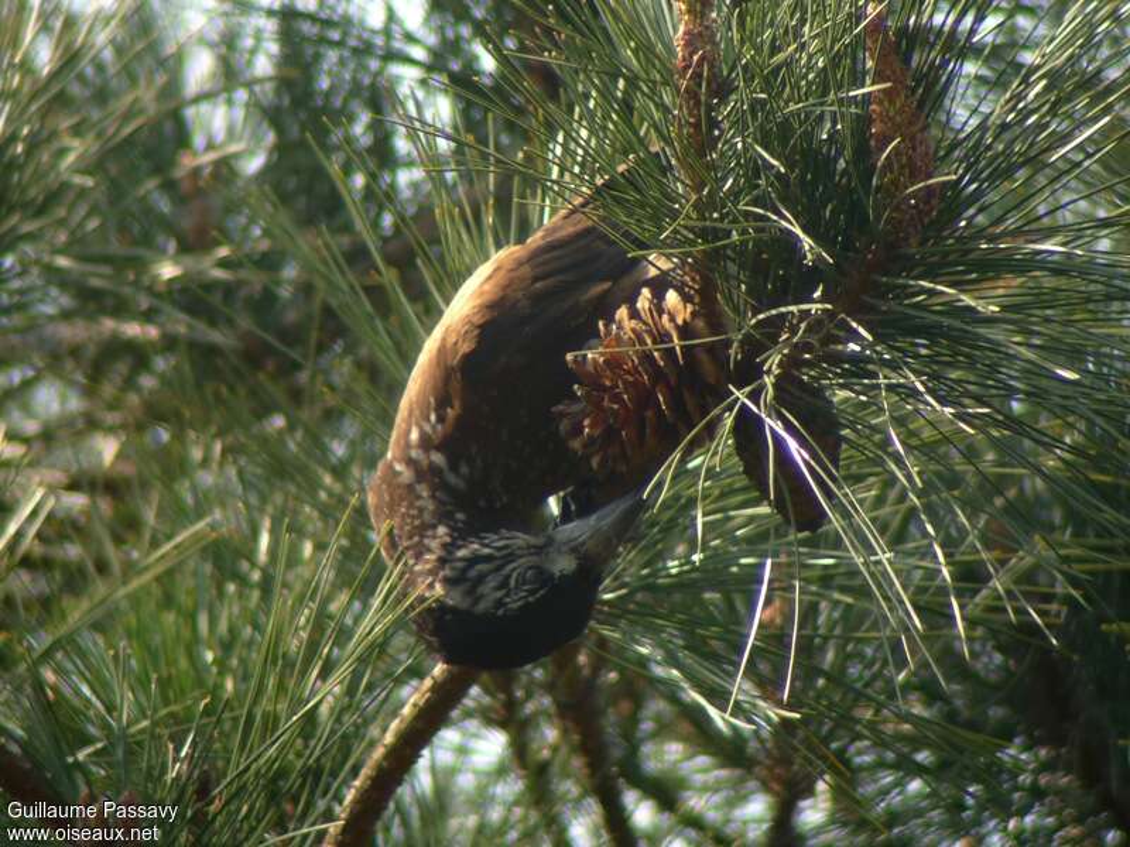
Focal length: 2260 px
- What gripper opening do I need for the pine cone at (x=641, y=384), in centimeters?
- 5.2 cm
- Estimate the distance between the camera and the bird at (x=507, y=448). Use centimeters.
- 88.3 cm
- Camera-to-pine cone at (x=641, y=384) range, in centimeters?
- 78.9 cm
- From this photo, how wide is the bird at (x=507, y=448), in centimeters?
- 10.5 cm
